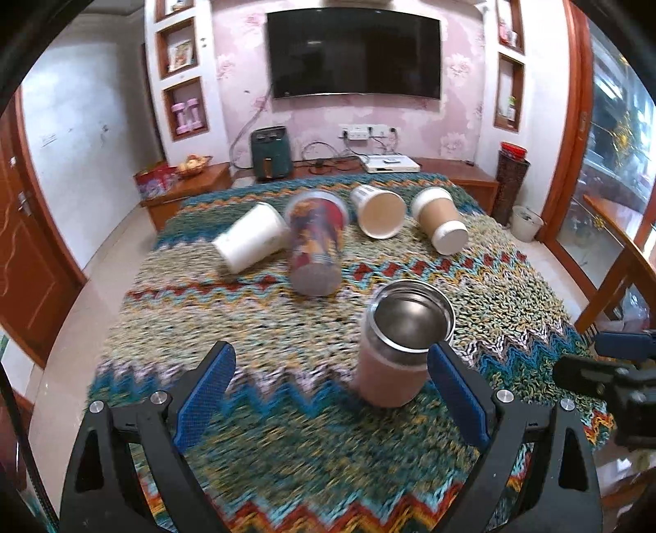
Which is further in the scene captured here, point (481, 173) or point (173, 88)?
point (481, 173)

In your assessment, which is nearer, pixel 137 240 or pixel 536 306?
pixel 536 306

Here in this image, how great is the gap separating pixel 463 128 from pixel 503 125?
0.350 m

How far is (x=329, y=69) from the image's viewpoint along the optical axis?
1.129 meters

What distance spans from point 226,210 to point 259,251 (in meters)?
0.222

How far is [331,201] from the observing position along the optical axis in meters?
0.310

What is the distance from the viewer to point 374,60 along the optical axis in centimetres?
109.1

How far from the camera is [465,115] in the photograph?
4.452 feet

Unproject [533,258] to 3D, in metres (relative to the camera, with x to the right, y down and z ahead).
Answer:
(1.399, -0.109, 1.307)

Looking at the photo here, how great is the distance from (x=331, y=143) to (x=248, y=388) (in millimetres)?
1625

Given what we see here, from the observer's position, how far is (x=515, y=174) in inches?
49.46

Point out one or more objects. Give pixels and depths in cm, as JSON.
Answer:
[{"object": "knitted tablecloth", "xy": [512, 303], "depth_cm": 26.5}, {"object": "air fryer", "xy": [272, 152], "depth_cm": 122.7}, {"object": "pink steel-lined tumbler", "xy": [397, 349], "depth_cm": 13.2}]

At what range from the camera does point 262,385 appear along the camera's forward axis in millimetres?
217

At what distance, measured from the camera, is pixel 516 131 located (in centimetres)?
130.6

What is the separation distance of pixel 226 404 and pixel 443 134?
1.928 metres

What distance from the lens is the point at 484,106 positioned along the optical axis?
49.10 inches

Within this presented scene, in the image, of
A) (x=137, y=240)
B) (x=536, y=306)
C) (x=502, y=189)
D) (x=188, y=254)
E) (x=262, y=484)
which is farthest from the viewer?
(x=137, y=240)

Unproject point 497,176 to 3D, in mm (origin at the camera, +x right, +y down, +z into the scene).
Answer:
(1189, -689, 1395)
